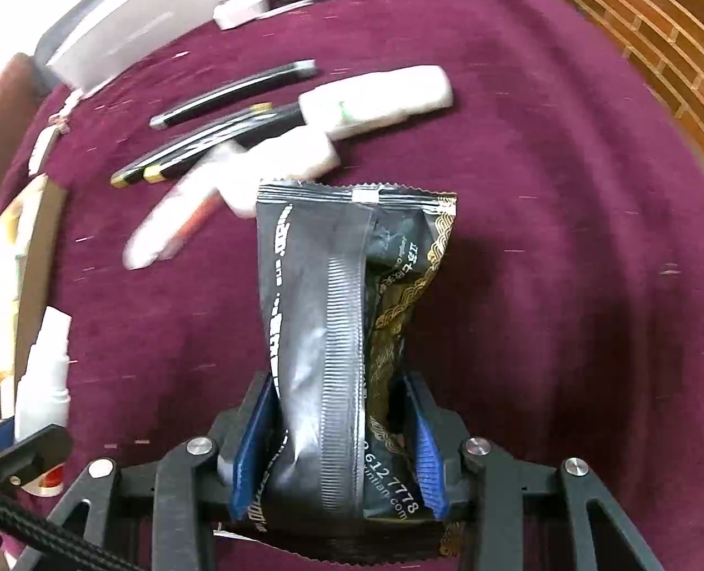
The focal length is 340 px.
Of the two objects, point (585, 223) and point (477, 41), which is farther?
point (477, 41)

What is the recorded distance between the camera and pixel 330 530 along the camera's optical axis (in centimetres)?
7.7

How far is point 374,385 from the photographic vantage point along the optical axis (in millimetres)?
103

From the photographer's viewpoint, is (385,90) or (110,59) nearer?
(385,90)

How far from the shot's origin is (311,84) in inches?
8.83

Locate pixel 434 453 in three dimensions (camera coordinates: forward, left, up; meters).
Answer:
(0.075, -0.020, -0.041)

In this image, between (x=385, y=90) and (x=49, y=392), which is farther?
(x=385, y=90)

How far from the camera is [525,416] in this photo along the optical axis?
13.6 centimetres

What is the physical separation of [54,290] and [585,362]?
0.410m

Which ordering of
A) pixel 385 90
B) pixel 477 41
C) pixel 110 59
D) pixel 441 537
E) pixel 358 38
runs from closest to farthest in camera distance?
pixel 441 537 < pixel 385 90 < pixel 477 41 < pixel 358 38 < pixel 110 59

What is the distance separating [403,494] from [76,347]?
0.270 metres

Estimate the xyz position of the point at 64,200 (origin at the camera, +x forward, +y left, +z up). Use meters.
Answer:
(0.274, 0.318, 0.100)

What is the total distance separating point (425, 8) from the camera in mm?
230

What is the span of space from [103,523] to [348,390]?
68mm

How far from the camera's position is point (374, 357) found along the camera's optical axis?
10.3 cm

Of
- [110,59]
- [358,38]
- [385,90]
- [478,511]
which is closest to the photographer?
[478,511]

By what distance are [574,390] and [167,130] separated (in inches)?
13.76

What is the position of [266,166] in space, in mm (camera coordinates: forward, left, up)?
(171, 45, 64)

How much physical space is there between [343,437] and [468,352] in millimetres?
91

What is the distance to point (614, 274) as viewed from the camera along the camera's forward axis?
0.140 metres

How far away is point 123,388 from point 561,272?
274 millimetres

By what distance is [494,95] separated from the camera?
186 mm

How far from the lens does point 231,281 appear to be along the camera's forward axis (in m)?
0.190
